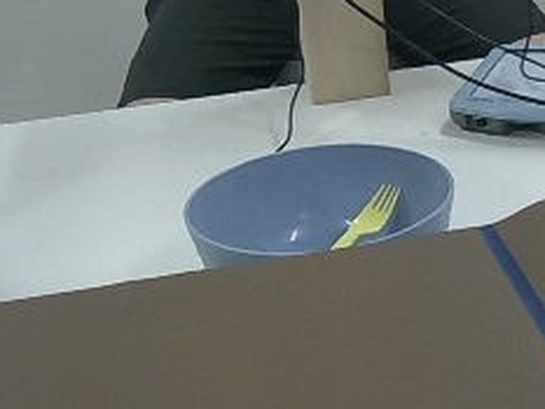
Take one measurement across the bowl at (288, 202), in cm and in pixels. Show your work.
Actual size ≈ 19.6 cm
Edge pixels: (185, 219), (451, 177)
Size in the image = sqrt((451 - 185)^2 + (219 - 177)^2) = 269 px
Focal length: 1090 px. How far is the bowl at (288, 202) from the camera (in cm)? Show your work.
Depth = focal length * actual size / size in the image = 1090 * 19.6 / 269 = 79.4 cm
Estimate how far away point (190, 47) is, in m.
1.430
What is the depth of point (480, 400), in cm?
53.5
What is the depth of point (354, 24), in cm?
123.5
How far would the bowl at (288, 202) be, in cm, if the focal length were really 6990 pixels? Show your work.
Depth = focal length * actual size / size in the image = 6990 * 19.6 / 269 = 509.3 cm
